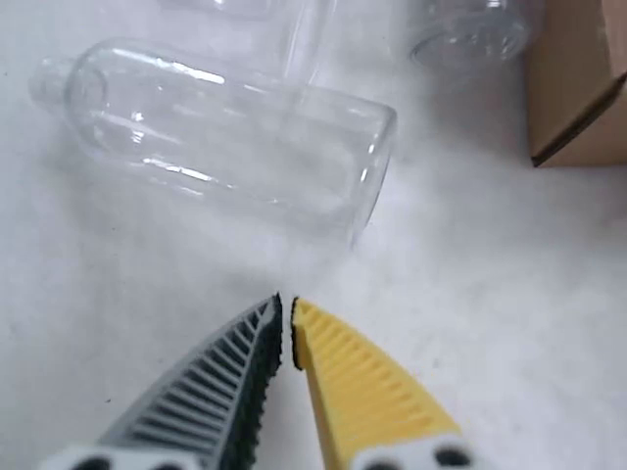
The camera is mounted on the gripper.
Question: Is the surface at [364, 416] further back in the scene than the surface at [417, 297]? Yes or no?
Answer: No.

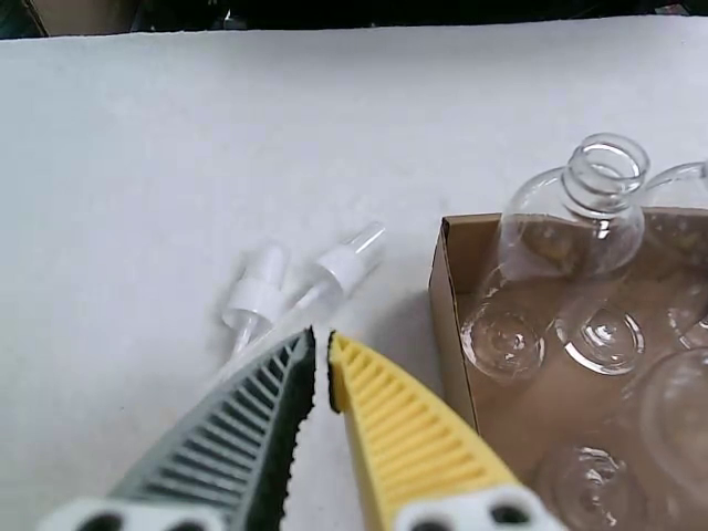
Question: Is the surface at [605, 19] further back in the scene than the surface at [642, 303]? Yes or no?
Answer: Yes.

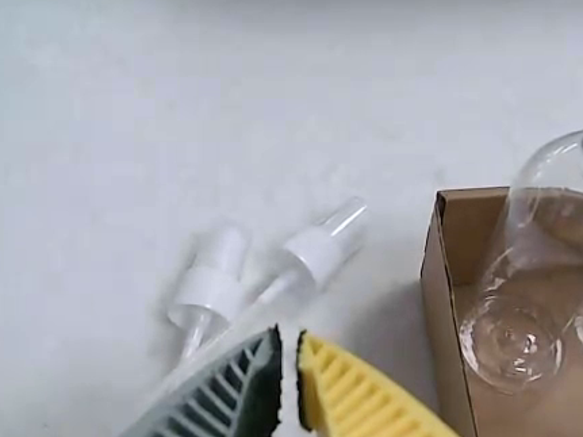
Question: Is the surface at [572, 169] further back in the scene than the surface at [217, 157]? Yes or no?
Answer: No.

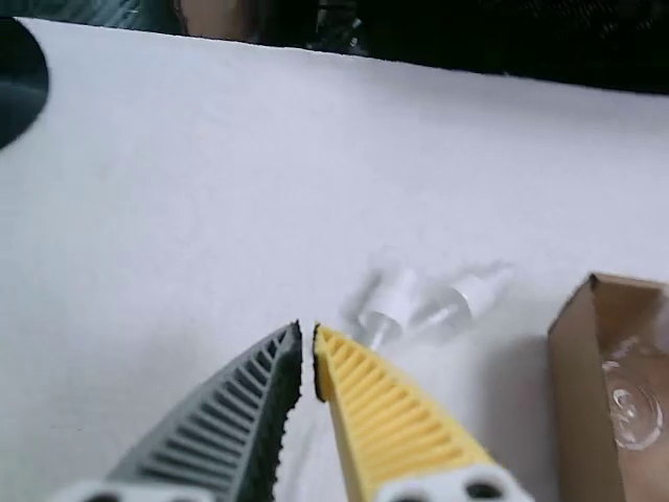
Question: Is the surface at [368, 332] further back in the scene than the surface at [574, 349]? Yes or no?
Answer: Yes.

